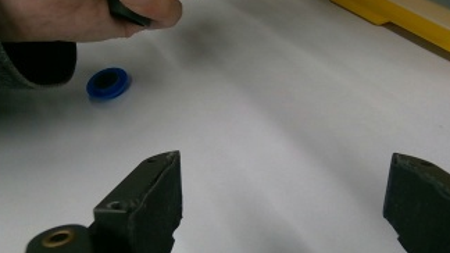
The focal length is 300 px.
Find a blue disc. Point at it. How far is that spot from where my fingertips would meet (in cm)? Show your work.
Where the fingertips would meet: pixel (277, 164), depth ≈ 11.2 cm
Blue disc: pixel (107, 84), depth ≈ 21.8 cm
Ahead = object depth - fingertip depth = 21.8 - 11.2 = 10.6 cm
Right of the fingertips ≈ -11.4 cm
Down from the fingertips ≈ -5.2 cm
Total distance = √(ahead² + right² + down²) = √(10.6² + (-11.4)² + (-5.2)²) = 16.4 cm
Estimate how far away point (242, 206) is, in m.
0.163
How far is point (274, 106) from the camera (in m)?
0.197
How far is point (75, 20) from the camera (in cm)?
15.6
